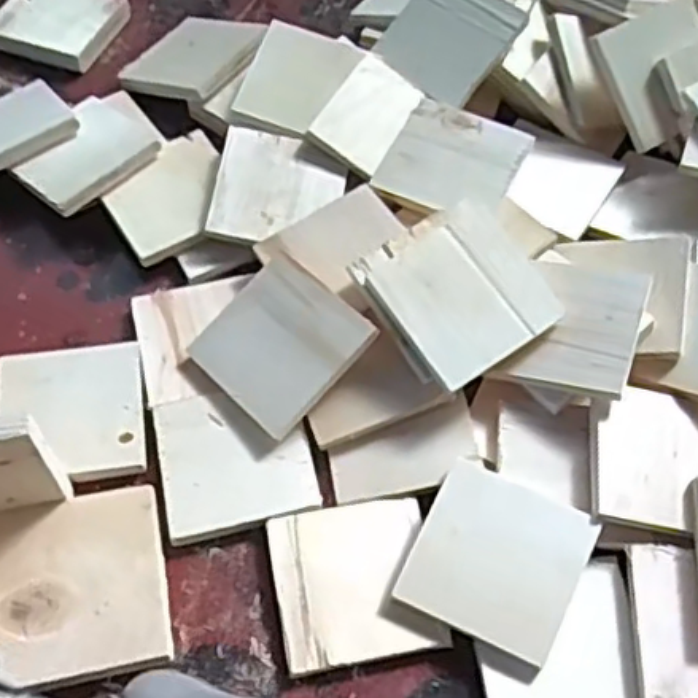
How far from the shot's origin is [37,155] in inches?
25.23

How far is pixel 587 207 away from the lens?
0.636 metres

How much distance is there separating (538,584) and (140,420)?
0.839ft

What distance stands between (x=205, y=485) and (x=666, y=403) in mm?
282

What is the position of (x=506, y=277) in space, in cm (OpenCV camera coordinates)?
(9.7, -4.4, 54.7)

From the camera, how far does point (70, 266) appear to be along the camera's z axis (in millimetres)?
630

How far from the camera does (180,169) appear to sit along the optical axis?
65.0 cm

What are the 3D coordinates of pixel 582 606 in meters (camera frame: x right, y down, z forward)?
(0.132, 0.145, 0.496)

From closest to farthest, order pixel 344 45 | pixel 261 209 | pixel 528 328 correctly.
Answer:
pixel 528 328 → pixel 261 209 → pixel 344 45

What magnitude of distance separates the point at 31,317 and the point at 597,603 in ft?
1.328

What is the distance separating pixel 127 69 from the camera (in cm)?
71.3

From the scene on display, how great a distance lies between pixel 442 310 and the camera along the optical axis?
536 millimetres

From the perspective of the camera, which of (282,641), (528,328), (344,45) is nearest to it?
(282,641)

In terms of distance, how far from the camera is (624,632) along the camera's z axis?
484 millimetres

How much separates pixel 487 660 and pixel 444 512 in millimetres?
83

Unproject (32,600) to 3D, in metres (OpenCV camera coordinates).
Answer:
(-0.172, 0.137, 0.481)

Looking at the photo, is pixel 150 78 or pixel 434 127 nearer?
pixel 434 127

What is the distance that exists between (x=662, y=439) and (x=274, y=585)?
243 millimetres

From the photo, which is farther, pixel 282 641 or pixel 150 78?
pixel 150 78

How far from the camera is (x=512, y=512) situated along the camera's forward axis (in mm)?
498

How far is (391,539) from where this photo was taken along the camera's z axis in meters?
0.511

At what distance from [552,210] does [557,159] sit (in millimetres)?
47

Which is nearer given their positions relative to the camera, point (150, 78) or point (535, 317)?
point (535, 317)
